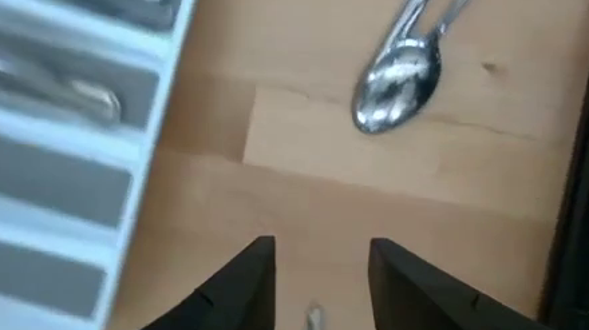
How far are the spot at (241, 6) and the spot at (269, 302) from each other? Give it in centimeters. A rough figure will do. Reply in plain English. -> The actual distance between the spot at (241, 6) and the spot at (269, 302) is close to 21 centimeters.
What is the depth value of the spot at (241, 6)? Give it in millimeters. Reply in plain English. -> The range from the camera to the spot at (241, 6) is 256 millimeters.
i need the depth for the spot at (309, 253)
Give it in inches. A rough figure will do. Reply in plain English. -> From where the picture was taken, the spot at (309, 253) is about 10 inches away.
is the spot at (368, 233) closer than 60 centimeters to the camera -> Yes.
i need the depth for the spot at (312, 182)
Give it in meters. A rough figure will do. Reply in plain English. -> The spot at (312, 182) is at a depth of 0.26 meters.
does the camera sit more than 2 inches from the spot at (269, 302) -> Yes.
